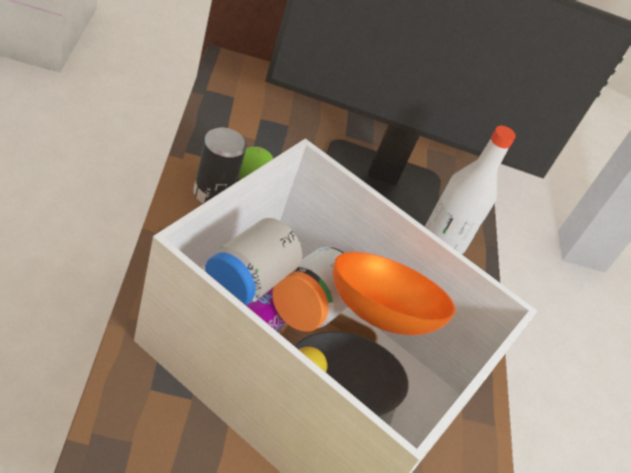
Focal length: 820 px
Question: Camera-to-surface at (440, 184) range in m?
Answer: 1.52

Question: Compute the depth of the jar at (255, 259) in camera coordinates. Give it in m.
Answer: 0.98

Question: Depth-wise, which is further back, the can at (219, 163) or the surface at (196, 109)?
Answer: surface at (196, 109)

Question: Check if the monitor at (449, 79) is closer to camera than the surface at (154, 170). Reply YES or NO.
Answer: YES.

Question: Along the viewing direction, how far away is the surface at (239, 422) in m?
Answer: 1.06

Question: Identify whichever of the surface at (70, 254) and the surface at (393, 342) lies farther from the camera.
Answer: surface at (70, 254)

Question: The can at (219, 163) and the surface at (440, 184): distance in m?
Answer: 0.46

